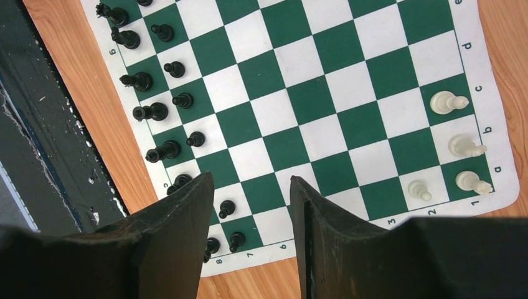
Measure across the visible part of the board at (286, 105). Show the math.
True span ≈ 33.5 cm
Opposite edges: (136, 140), (488, 59)
Apparent span = √((488 − 136)² + (140 − 59)²) = 361 px
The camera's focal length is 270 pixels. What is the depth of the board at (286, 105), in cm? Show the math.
Depth = focal length × true span ÷ apparent span = 270 × 33.5 ÷ 361 = 25.1 cm
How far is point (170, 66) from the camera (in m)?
0.24
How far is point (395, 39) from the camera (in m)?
0.23
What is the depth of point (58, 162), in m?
0.31
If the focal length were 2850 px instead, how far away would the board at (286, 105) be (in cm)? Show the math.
Depth = focal length × true span ÷ apparent span = 2850 × 33.5 ÷ 361 = 264.5 cm
